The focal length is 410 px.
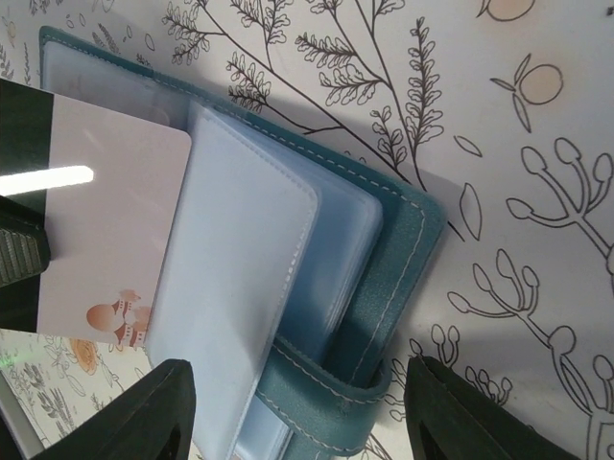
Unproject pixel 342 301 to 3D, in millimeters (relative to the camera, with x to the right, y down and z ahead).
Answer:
(8, 16, 91)

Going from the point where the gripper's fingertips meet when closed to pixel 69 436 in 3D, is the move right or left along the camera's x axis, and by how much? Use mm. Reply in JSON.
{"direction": "left", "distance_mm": 34}

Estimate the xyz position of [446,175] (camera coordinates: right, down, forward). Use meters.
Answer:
(0.029, -0.011, 0.087)

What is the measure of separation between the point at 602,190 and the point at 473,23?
39 millimetres

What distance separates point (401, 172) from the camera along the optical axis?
92mm

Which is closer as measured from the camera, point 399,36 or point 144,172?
point 399,36

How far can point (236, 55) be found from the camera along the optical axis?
116 mm

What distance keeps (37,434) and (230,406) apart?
0.252m

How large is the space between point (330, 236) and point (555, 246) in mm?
43

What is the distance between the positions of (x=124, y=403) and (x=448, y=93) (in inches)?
3.31

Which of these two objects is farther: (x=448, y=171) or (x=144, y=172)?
(x=144, y=172)

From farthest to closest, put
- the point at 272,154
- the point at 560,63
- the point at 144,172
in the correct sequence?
the point at 144,172 > the point at 272,154 > the point at 560,63

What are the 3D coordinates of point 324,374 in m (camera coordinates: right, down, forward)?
(0.004, 0.033, 0.093)

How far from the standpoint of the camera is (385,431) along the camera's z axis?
0.105 meters

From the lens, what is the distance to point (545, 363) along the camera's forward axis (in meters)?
0.081

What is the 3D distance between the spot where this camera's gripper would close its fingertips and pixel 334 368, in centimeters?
0.8

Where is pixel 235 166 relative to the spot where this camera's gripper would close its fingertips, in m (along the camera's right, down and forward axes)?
(-0.017, -0.050, 0.006)

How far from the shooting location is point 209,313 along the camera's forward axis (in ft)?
0.368

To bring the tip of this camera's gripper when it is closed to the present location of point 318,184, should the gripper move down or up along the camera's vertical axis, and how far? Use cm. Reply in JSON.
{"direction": "up", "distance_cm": 4.4}

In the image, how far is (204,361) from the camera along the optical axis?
0.379 ft

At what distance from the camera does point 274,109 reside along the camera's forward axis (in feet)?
0.363

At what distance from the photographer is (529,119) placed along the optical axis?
0.076 metres

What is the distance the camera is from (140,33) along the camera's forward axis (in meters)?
0.140

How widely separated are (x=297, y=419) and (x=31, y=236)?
9.1 centimetres

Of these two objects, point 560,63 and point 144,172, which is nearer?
point 560,63

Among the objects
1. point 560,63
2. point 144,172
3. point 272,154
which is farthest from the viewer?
point 144,172

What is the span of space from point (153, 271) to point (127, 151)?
0.040 meters
